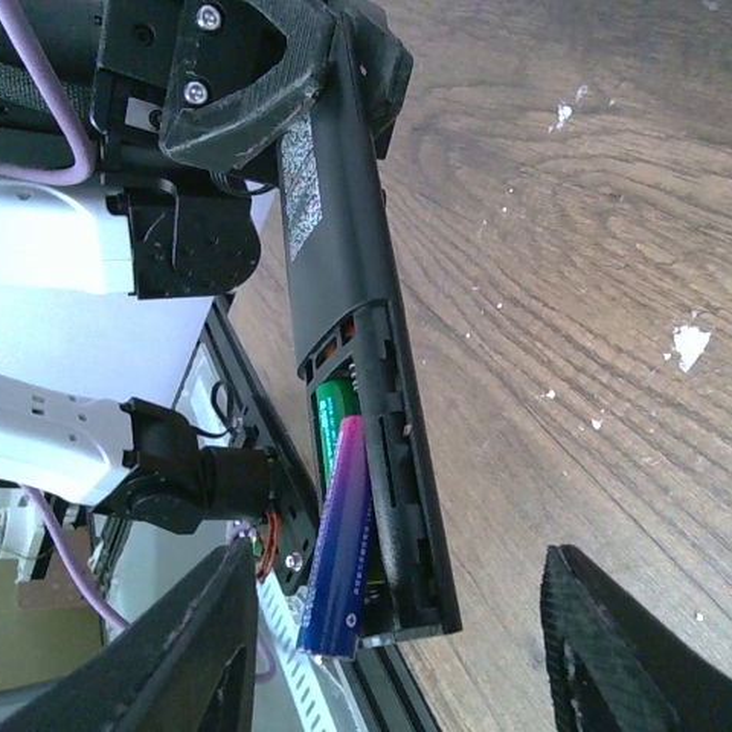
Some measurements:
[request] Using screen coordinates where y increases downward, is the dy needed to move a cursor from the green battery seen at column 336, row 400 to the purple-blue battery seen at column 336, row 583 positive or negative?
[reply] positive
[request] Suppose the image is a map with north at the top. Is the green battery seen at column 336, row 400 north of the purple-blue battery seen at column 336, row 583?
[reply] yes
